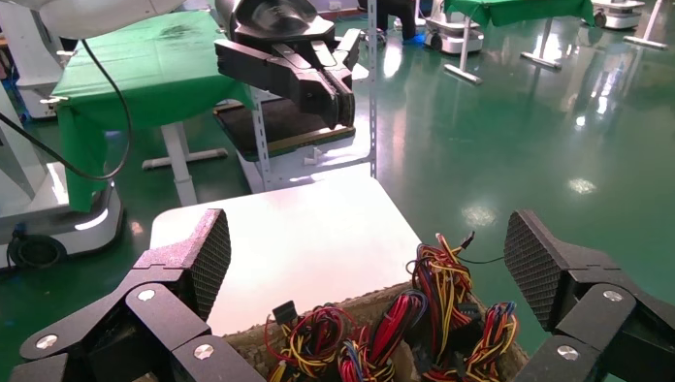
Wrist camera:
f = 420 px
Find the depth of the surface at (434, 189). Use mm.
It's 2392 millimetres away.

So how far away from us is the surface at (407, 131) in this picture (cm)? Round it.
Estimated at 303 centimetres.

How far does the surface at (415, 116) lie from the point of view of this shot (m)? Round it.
The camera is 3.23 metres from the surface at (415, 116).

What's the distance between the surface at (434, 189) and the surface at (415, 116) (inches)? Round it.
Best guess: 39 inches.

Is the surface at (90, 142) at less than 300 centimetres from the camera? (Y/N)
Y

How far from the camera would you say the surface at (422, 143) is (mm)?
Close to 2873 millimetres.

